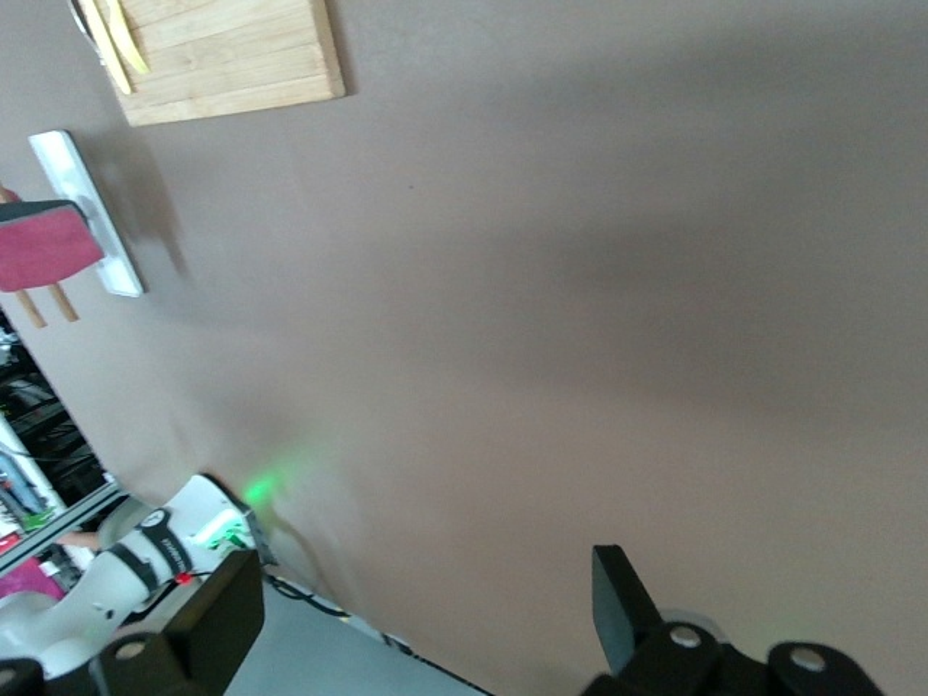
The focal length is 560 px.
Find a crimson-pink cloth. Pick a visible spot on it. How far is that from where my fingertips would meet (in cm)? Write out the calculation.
Where the fingertips would meet: at (430, 554), depth ~ 16.4 cm
Crimson-pink cloth: at (50, 245), depth ~ 72.5 cm
Forward = object depth - fingertip depth = 72.5 - 16.4 = 56.1 cm
Right of the fingertips ~ -53.4 cm
Down from the fingertips ~ -19.6 cm
Total distance = sqrt(forward**2 + right**2 + down**2) = sqrt(56.1**2 + (-53.4)**2 + (-19.6)**2) = 79.9 cm
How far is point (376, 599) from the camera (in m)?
0.911
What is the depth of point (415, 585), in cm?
80.7
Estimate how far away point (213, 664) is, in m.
0.120
